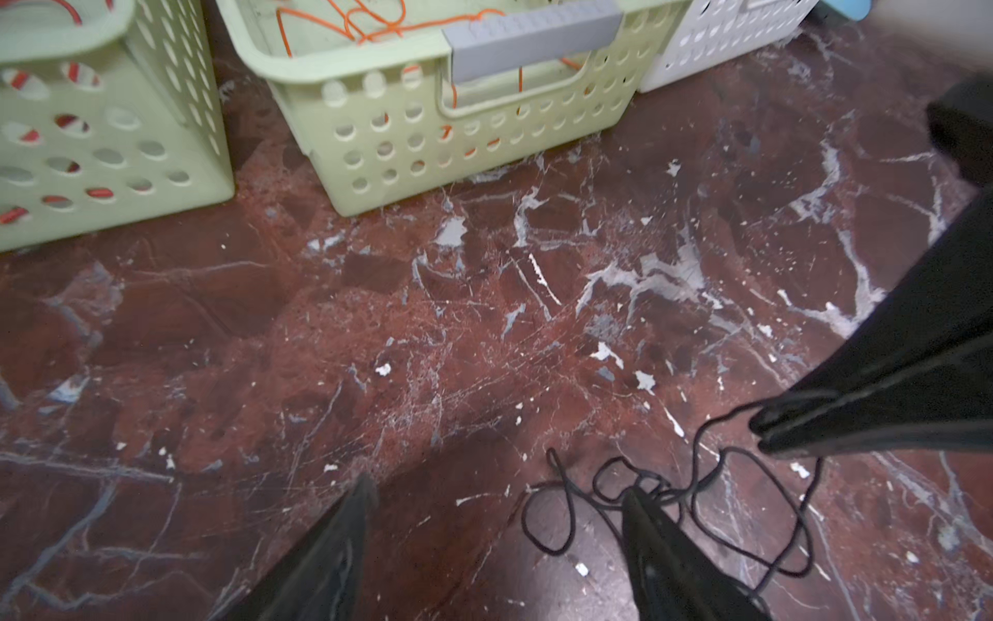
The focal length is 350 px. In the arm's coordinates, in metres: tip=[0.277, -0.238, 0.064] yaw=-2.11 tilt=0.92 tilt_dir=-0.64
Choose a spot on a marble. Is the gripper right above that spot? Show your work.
Marble: pixel (256, 348)
Where the gripper would land: (474, 502)
Error right in the image ≈ -0.100 m
Error up in the image ≈ 0.059 m
Image right, in the arm's axes = (cos(yaw), sin(yaw)) = (cos(-2.11), sin(-2.11)) = (-0.513, -0.858)
Image up, in the arm's axes = (-sin(yaw), cos(yaw)) = (0.858, -0.513)
Move = error right * image right + error up * image up = -0.100 * (-0.513, -0.858) + 0.059 * (0.858, -0.513) = (0.102, 0.056) m
Goal = tip + move = (0.277, -0.238) + (0.102, 0.056) = (0.379, -0.182) m
Length of the move = sqrt(0.102^2 + 0.056^2) = 0.116 m
Lined up (within 0.02 m)? 0.116 >= 0.02, so no
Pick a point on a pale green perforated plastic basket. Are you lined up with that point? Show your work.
Pale green perforated plastic basket: pixel (388, 141)
Where the gripper would land: (474, 502)
Error right in the image ≈ -0.044 m
Error up in the image ≈ 0.134 m
Image right, in the arm's axes = (cos(yaw), sin(yaw)) = (cos(-2.11), sin(-2.11)) = (-0.513, -0.858)
Image up, in the arm's axes = (-sin(yaw), cos(yaw)) = (0.858, -0.513)
Move = error right * image right + error up * image up = -0.044 * (-0.513, -0.858) + 0.134 * (0.858, -0.513) = (0.138, -0.031) m
Goal = tip + move = (0.277, -0.238) + (0.138, -0.031) = (0.415, -0.269) m
Length of the move = sqrt(0.138^2 + (-0.031)^2) = 0.141 m
Lined up (within 0.02 m)? 0.141 >= 0.02, so no
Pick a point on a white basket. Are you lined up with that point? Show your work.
White basket: pixel (111, 138)
Where the gripper would land: (474, 502)
Error right in the image ≈ -0.146 m
Error up in the image ≈ 0.120 m
Image right, in the arm's axes = (cos(yaw), sin(yaw)) = (cos(-2.11), sin(-2.11)) = (-0.513, -0.858)
Image up, in the arm's axes = (-sin(yaw), cos(yaw)) = (0.858, -0.513)
Move = error right * image right + error up * image up = -0.146 * (-0.513, -0.858) + 0.120 * (0.858, -0.513) = (0.178, 0.064) m
Goal = tip + move = (0.277, -0.238) + (0.178, 0.064) = (0.455, -0.174) m
Length of the move = sqrt(0.178^2 + 0.064^2) = 0.189 m
Lined up (within 0.02 m)? 0.189 >= 0.02, so no
